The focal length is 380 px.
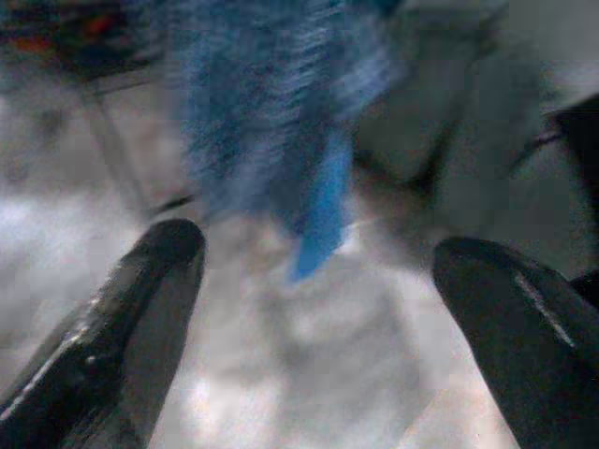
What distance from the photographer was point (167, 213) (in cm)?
99.1

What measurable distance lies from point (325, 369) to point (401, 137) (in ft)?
1.786

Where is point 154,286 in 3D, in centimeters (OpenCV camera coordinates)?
(-2.6, 1.1, 6.8)

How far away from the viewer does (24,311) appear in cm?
78.0

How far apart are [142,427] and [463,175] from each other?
0.835m

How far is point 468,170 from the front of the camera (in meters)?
0.792

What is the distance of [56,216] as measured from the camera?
0.938 m

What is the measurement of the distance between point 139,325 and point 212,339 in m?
0.771

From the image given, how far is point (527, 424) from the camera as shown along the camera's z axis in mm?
69

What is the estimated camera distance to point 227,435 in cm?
66.4

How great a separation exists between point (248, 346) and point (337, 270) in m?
0.286

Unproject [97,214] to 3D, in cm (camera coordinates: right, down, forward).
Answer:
(-51.6, -2.1, 95.8)

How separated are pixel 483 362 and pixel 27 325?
0.923 metres

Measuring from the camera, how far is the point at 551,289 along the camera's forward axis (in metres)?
0.067

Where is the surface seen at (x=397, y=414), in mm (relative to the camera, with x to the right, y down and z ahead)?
(189, 377, 738)

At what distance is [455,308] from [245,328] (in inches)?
29.81

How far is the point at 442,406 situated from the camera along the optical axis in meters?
0.760

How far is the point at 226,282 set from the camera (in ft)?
2.870
